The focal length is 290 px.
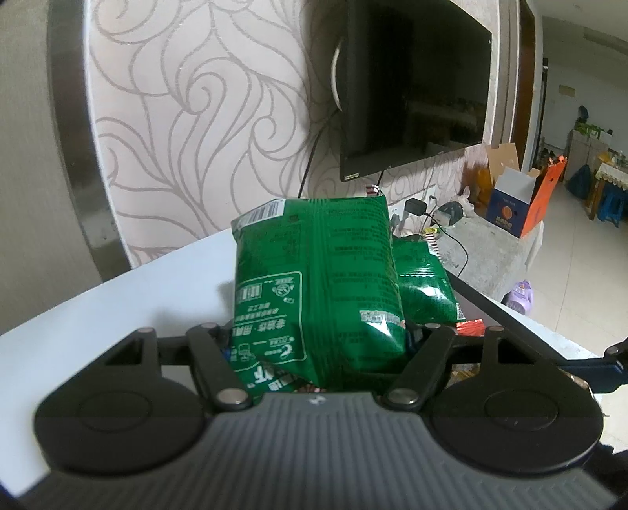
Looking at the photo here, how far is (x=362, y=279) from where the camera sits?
10.8cm

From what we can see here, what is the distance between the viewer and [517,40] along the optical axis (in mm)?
1173

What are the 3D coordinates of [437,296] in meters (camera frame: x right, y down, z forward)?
(0.098, 0.044, 0.222)

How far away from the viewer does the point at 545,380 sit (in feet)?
0.174

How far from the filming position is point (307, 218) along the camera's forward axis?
0.131 meters

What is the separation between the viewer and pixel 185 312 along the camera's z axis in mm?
281

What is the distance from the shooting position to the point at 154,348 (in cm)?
8.2

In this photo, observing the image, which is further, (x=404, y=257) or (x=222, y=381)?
(x=404, y=257)

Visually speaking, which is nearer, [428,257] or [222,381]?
[222,381]

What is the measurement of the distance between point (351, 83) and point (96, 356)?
615 mm

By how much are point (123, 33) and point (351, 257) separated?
0.479 meters

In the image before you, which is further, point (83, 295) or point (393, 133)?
point (393, 133)

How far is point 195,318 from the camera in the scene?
0.902 ft

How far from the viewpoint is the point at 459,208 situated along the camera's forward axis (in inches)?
47.90

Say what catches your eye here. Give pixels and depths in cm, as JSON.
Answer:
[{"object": "white table", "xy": [118, 298], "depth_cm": 29.1}, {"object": "green snack bag", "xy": [314, 283], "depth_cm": 10.7}]

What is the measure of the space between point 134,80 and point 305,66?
0.345m

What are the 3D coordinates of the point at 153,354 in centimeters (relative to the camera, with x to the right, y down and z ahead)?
(-5.3, 3.6, 7.8)

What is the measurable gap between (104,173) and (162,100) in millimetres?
150
